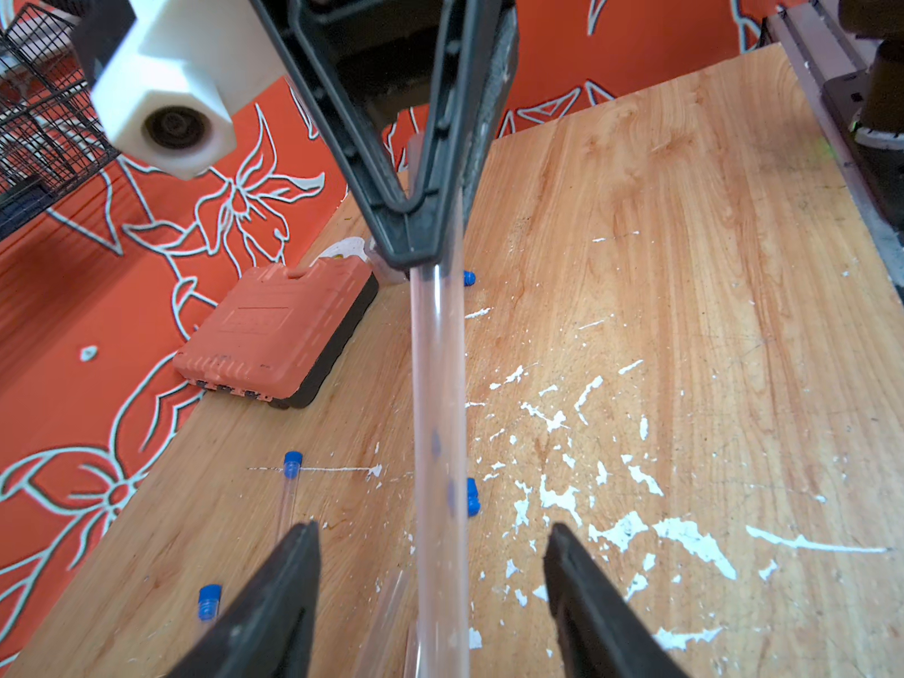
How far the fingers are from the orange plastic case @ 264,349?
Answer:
15.5 inches
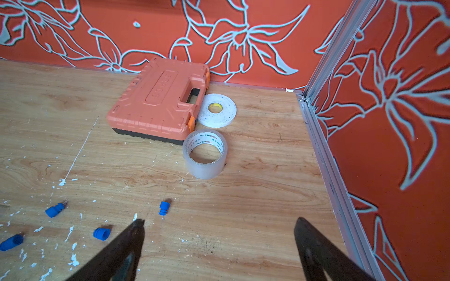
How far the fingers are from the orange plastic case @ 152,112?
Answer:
13.2 inches
